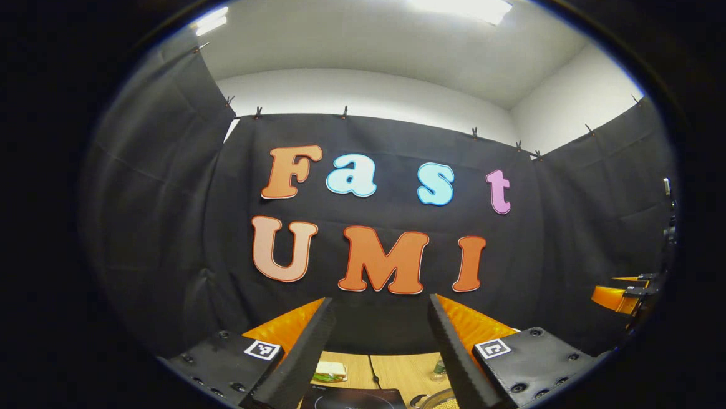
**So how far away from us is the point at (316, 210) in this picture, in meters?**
0.830 m

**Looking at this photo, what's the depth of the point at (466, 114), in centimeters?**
208.5 cm

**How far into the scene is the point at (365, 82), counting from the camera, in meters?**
2.189 m

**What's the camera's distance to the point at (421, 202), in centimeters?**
82.8 cm

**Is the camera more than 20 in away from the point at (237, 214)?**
yes

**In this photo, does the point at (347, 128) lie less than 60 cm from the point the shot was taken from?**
no

